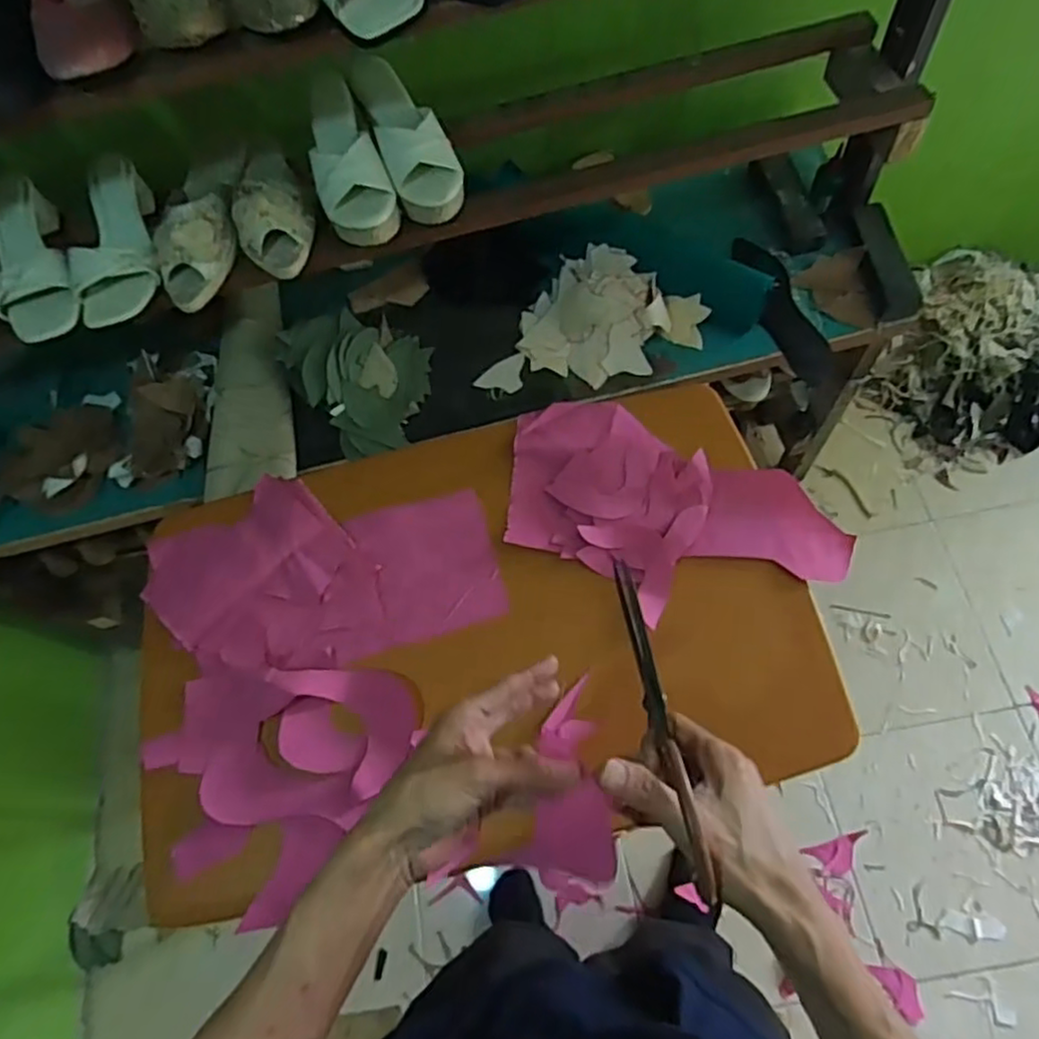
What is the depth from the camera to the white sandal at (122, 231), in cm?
82.5
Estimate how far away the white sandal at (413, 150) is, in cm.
81.8
